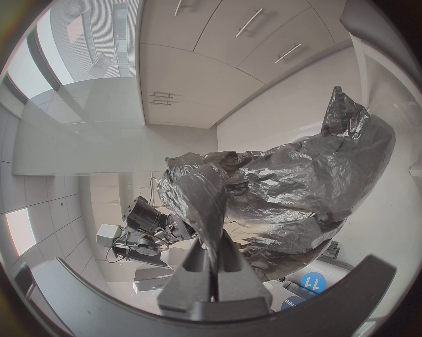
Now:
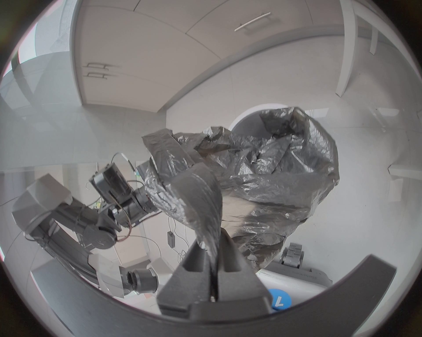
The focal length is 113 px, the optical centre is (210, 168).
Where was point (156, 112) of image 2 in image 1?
[208, 129]
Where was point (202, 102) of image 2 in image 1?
[250, 119]
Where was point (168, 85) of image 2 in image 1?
[221, 107]
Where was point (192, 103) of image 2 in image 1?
[241, 120]
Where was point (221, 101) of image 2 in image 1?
[268, 119]
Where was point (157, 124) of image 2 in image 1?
[210, 138]
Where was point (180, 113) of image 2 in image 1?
[231, 128]
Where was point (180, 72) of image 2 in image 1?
[231, 96]
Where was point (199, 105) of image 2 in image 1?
[248, 122]
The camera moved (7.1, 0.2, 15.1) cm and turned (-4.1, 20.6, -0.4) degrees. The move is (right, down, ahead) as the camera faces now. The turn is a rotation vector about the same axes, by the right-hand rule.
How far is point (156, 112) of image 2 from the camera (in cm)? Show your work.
Match in image 1: (208, 129)
Lens distortion: too large to triangulate
Depth ≈ 95.2 cm
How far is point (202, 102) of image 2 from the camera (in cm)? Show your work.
Match in image 1: (250, 119)
Lens distortion: too large to triangulate
Depth ≈ 68.8 cm
